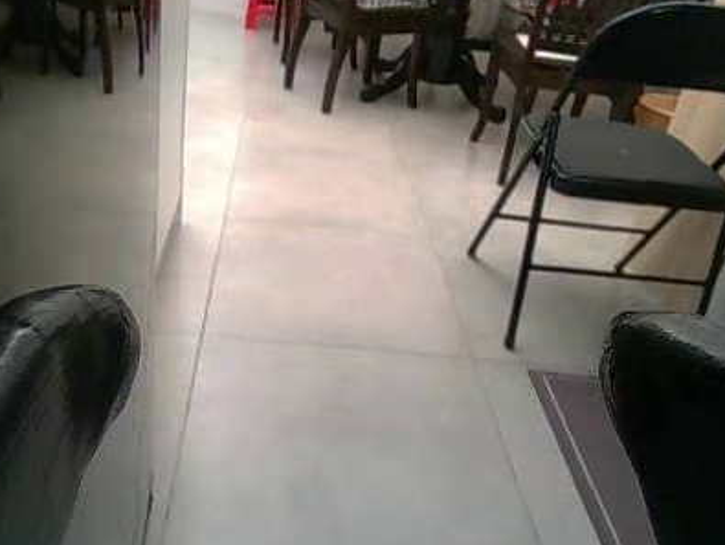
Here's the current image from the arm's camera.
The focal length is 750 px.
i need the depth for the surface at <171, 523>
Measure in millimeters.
Close to 1013 mm.

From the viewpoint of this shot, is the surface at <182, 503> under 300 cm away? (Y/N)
Y

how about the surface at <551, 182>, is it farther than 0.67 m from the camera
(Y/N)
Y

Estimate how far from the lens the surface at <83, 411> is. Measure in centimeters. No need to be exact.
It's about 8 cm away.

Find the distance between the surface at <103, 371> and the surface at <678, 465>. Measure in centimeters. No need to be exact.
It's about 7 cm.

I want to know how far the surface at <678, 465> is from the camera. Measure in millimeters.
Around 92 mm.

